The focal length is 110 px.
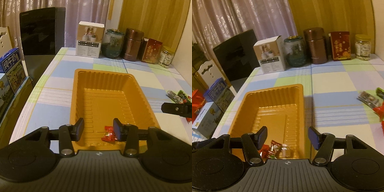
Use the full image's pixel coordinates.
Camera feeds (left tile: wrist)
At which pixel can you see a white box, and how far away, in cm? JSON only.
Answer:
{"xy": [89, 39], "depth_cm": 51.8}

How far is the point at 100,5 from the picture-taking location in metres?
1.057

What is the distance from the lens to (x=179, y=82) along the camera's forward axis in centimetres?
53.9

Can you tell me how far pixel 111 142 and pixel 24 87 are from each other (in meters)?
0.833

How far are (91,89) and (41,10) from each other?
669 millimetres

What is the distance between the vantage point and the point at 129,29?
526mm

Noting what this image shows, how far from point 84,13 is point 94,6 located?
6.43 inches

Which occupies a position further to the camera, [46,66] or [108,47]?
[46,66]

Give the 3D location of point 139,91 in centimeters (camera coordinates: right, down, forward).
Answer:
(13.8, -1.2, 33.0)

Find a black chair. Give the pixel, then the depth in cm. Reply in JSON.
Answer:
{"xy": [40, 31], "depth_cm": 62.0}

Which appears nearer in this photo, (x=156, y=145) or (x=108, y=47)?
(x=156, y=145)

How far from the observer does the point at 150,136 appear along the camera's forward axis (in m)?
0.077

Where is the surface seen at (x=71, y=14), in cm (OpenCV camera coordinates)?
(-32.8, -106.7, 114.5)

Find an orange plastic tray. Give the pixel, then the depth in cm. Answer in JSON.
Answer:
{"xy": [106, 82], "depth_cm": 39.3}

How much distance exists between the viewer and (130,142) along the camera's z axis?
0.072 metres

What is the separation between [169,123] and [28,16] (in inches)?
40.36

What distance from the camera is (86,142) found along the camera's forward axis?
0.838 feet

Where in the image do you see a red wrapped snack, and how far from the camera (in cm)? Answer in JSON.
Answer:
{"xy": [109, 134], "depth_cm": 26.5}

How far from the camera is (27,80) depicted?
814 mm

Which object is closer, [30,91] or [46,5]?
[30,91]

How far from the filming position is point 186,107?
0.116 metres
